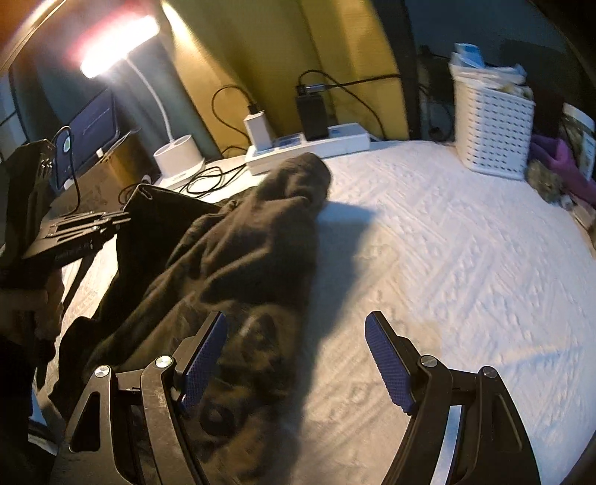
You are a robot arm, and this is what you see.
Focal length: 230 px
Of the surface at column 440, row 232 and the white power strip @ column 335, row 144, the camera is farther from the white power strip @ column 335, row 144.
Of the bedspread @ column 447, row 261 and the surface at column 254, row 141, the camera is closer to the bedspread @ column 447, row 261.
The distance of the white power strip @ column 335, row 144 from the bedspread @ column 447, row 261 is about 227 mm.
